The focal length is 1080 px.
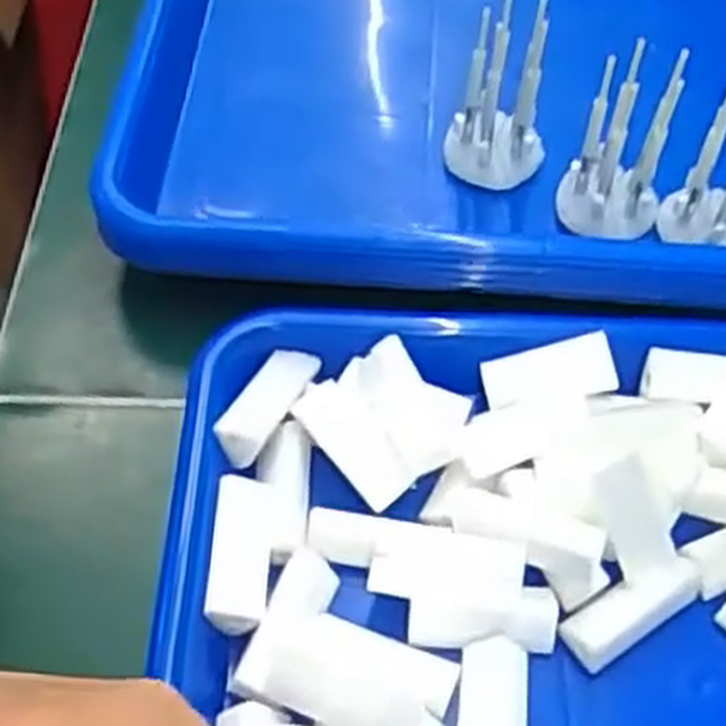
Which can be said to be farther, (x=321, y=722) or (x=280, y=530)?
(x=280, y=530)

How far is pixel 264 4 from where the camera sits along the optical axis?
50.9cm

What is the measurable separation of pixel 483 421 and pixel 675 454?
63 millimetres

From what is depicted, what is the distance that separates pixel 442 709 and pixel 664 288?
167 millimetres

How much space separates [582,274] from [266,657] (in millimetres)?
173

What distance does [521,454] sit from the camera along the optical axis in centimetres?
35.4

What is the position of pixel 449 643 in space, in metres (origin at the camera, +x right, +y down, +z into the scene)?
(0.027, 0.085, 0.329)

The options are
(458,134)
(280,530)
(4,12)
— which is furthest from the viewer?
(4,12)

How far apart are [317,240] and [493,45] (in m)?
0.097

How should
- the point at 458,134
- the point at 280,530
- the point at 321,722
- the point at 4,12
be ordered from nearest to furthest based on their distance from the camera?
the point at 321,722
the point at 280,530
the point at 458,134
the point at 4,12

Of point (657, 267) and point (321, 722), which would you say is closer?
point (321, 722)

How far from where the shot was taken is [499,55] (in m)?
0.384

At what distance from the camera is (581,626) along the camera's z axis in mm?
333

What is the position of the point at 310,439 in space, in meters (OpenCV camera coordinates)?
(-0.018, 0.026, 0.371)

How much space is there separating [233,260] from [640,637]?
0.189 meters

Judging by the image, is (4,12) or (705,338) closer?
(705,338)

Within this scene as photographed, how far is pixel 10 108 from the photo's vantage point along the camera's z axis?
3.743ft

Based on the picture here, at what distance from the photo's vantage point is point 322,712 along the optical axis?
30.1cm

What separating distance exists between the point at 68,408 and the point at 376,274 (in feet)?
0.389

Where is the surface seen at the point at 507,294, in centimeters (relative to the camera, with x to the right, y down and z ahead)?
(5.3, -2.5, 38.9)

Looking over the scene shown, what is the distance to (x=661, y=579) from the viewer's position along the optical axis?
33.8 centimetres

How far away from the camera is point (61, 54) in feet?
3.582

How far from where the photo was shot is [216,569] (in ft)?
1.070
